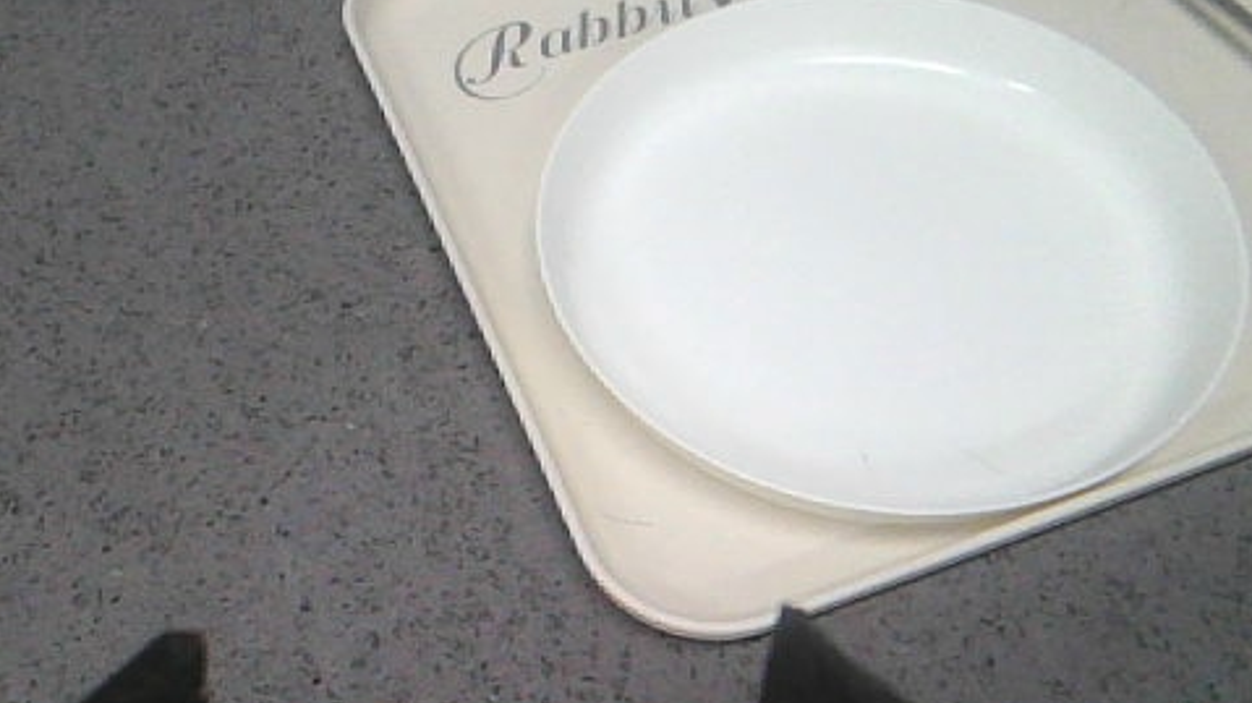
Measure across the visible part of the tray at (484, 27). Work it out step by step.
Real size: about 25.4 cm
Edges: (482, 325), (1251, 45)
Apparent size = sqrt((1251 - 482)^2 + (325 - 45)^2) = 818 px
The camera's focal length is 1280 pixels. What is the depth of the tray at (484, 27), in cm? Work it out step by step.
Distance = focal length * real size / apparent size = 1280 * 25.4 / 818 = 39.7 cm
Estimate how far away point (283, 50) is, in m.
0.424
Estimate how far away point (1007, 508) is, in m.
0.305
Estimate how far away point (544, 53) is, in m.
0.414
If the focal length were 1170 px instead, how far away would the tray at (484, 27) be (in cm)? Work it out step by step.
Distance = focal length * real size / apparent size = 1170 * 25.4 / 818 = 36.3 cm
